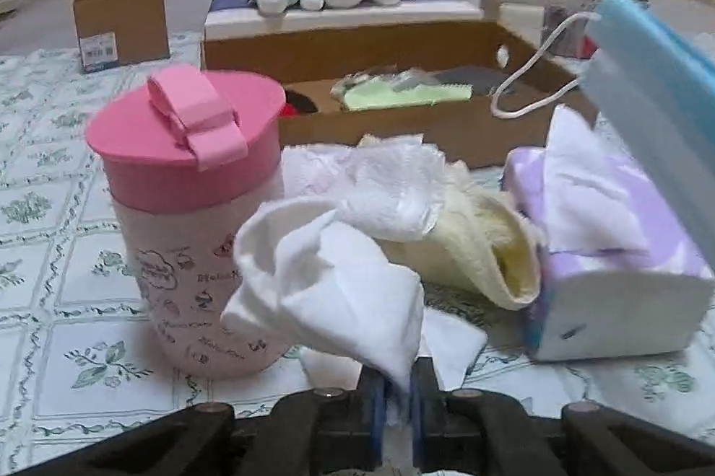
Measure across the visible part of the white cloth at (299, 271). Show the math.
True size: about 5.9 cm
Endpoints: (233, 249), (422, 314)
Apparent size = sqrt((422 - 233)^2 + (314 - 249)^2) = 200 px
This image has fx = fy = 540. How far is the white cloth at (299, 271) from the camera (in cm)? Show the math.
Distance from the camera = focal length * true size / apparent size = 540 * 5.9 / 200 = 15.9 cm
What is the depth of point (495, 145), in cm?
43.5
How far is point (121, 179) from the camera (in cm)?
20.0
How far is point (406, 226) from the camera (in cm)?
28.1
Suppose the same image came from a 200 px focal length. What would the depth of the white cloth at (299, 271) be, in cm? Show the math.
Distance from the camera = focal length * true size / apparent size = 200 * 5.9 / 200 = 5.9 cm
